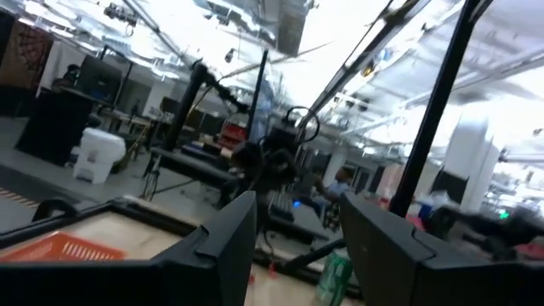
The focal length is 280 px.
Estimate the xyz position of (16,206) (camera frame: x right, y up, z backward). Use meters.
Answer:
(-2.253, -0.448, -2.383)

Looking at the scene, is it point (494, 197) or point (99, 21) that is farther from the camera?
point (99, 21)

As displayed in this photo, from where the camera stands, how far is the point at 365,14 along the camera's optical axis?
301.3 centimetres

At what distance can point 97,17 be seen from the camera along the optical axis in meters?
4.745

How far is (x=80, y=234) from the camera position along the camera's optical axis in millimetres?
556

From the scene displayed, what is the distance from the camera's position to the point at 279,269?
73.6 cm

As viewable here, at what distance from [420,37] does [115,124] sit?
468.6 centimetres

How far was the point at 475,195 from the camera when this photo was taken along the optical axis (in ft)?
11.676

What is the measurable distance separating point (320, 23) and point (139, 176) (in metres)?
3.735

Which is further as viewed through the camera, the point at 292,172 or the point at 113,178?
the point at 113,178

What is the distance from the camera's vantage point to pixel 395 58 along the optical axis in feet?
12.324

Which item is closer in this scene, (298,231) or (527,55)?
(298,231)

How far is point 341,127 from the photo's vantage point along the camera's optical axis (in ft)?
16.631

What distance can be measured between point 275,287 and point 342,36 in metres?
3.533

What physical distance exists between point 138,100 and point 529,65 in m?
5.376

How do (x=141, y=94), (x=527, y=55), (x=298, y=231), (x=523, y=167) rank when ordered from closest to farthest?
(x=298, y=231), (x=527, y=55), (x=523, y=167), (x=141, y=94)

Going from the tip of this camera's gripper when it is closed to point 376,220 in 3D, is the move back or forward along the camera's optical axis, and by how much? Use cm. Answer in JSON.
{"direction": "back", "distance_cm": 3.0}

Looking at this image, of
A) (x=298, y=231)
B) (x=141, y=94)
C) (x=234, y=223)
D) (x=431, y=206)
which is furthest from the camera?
(x=141, y=94)

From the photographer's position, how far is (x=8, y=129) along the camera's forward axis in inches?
177.50

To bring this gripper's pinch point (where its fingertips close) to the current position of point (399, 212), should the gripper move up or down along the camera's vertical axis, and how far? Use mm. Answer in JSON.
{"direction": "down", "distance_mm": 132}

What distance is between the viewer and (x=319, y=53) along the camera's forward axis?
13.191 ft

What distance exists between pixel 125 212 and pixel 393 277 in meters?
0.792

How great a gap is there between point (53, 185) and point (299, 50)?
11.794ft

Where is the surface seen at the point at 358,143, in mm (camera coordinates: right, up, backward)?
(1529, 228, -5021)

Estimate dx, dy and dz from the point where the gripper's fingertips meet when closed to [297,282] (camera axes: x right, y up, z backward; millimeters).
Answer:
(49, -309, -600)

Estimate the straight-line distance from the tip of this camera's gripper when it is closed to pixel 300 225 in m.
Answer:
1.029

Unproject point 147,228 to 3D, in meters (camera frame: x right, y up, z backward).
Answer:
(-0.325, -0.186, -0.702)
